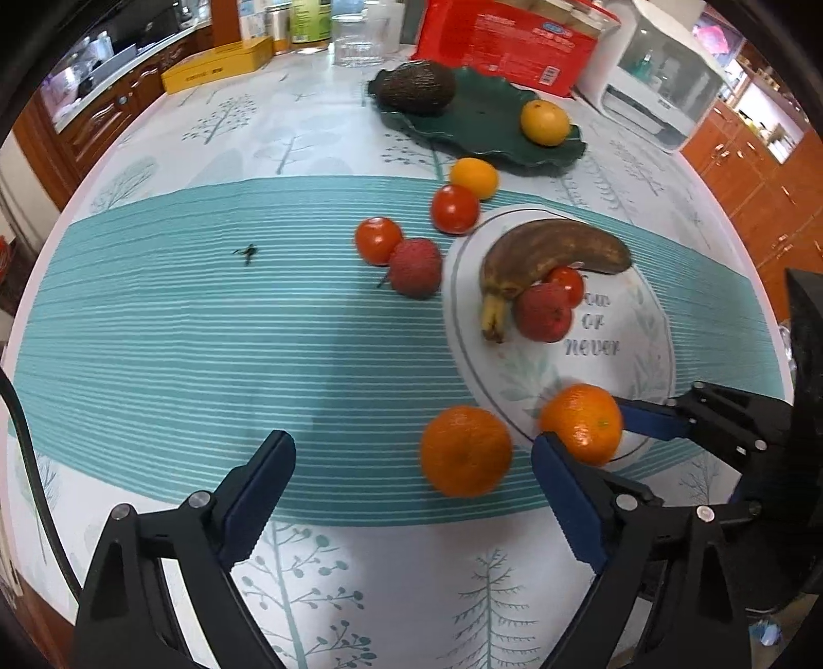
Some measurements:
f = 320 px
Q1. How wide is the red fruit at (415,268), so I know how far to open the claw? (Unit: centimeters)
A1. About 2.7 centimetres.

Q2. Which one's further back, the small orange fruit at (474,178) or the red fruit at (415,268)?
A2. The small orange fruit.

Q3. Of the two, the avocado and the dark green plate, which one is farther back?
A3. The dark green plate.

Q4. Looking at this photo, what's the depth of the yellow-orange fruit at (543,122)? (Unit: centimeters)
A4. About 23.1 centimetres.

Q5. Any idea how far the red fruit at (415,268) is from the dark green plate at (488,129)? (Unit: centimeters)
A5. About 22.1 centimetres.

